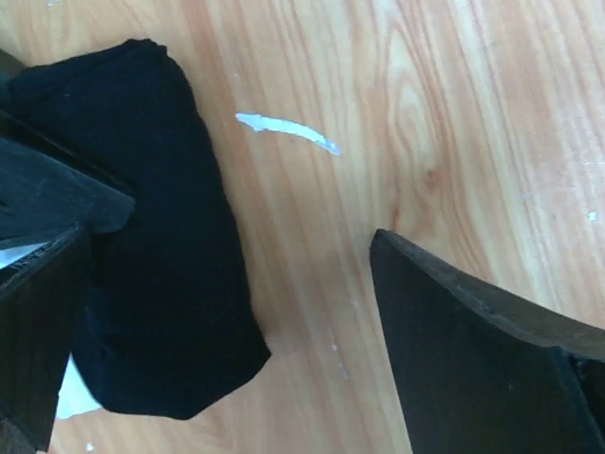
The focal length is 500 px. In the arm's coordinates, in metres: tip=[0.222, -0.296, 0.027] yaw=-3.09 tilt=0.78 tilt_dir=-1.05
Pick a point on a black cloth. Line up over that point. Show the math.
Black cloth: at (170, 349)
Where the gripper would land: (252, 223)
Offset right in the image ≈ -0.017 m
Offset up in the image ≈ -0.036 m
Image right, in the arm's axes = (cos(yaw), sin(yaw)) = (cos(-3.09), sin(-3.09)) = (-0.999, -0.052)
Image up, in the arm's axes = (-sin(yaw), cos(yaw)) = (0.052, -0.999)
Move = offset right × image right + offset up × image up = -0.017 × (-0.999, -0.052) + (-0.036) × (0.052, -0.999) = (0.015, 0.037) m
Target = tip + move = (0.222, -0.296) + (0.015, 0.037) = (0.237, -0.259) m
Length of the move = √(0.015² + 0.037²) = 0.040 m
Lined up to begin with (within 0.02 m)? 0.040 ≥ 0.02, so no
